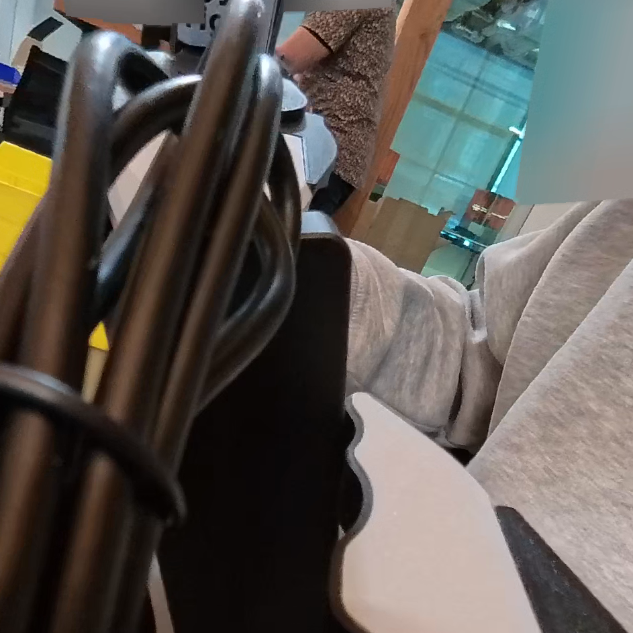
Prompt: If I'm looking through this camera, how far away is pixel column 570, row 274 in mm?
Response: 354

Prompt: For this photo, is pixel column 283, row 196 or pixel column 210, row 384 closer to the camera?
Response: pixel column 210, row 384

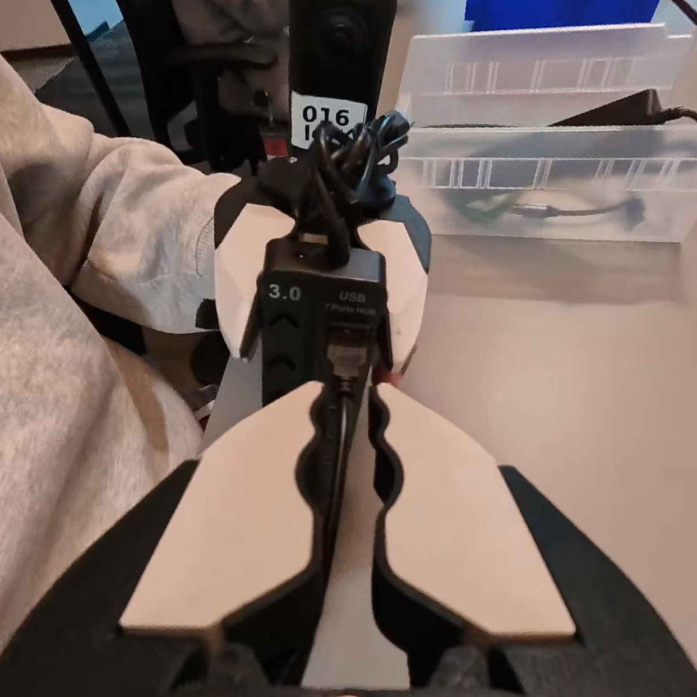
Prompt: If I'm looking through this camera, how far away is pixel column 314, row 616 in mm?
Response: 70

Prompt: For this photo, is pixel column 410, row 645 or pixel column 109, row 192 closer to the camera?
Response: pixel column 410, row 645

